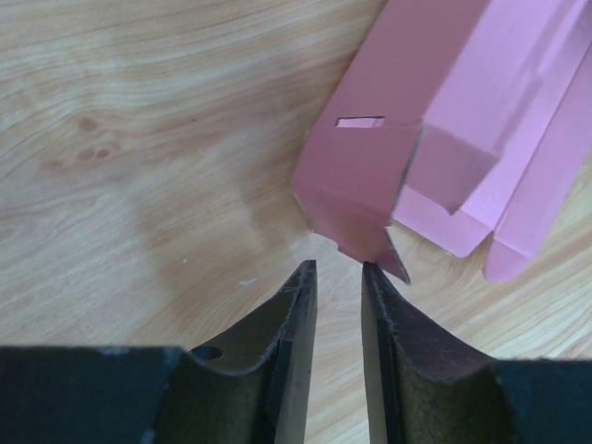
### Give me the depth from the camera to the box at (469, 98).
Looks like 113 millimetres.

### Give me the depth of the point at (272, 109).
Looks like 182 millimetres.

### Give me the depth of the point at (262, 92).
Looks like 181 millimetres.

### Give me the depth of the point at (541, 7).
Looks like 109 millimetres.

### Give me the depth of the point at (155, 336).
Looks like 177 millimetres.

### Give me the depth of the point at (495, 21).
Looks like 113 millimetres.

